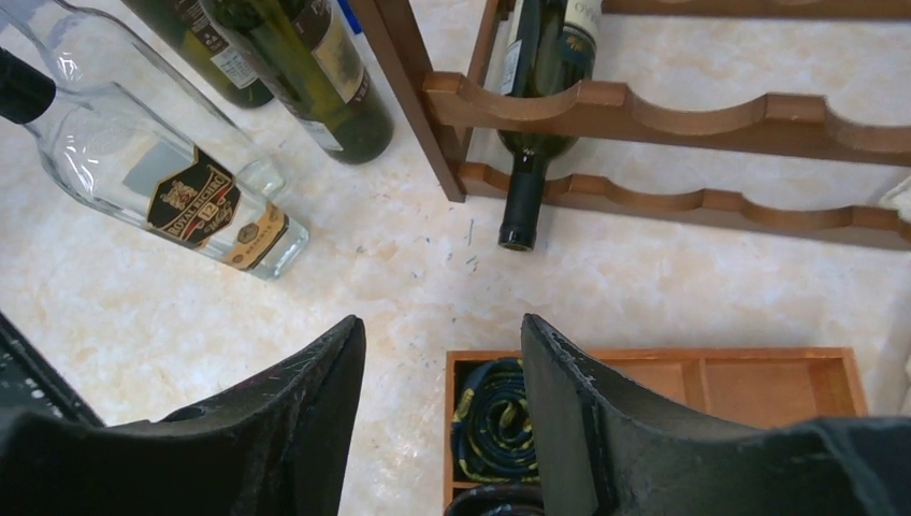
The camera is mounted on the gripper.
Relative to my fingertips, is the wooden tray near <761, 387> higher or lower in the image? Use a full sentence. In the image, the wooden tray near <761, 387> appears lower than the fingertips.
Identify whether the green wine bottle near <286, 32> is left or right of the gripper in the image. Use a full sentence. Aligning the TCP with the green wine bottle near <286, 32> requires a shift to the left.
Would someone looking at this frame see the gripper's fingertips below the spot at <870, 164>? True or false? True.
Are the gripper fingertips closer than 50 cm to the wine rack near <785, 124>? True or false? true
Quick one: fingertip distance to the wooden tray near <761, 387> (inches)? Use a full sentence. The gap between the jaw tips and the wooden tray near <761, 387> is about 11.5 in.
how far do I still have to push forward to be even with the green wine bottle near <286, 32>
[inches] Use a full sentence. Moving straight along its axis, the tool tip reaches the level of the green wine bottle near <286, 32> after 8.9 in.
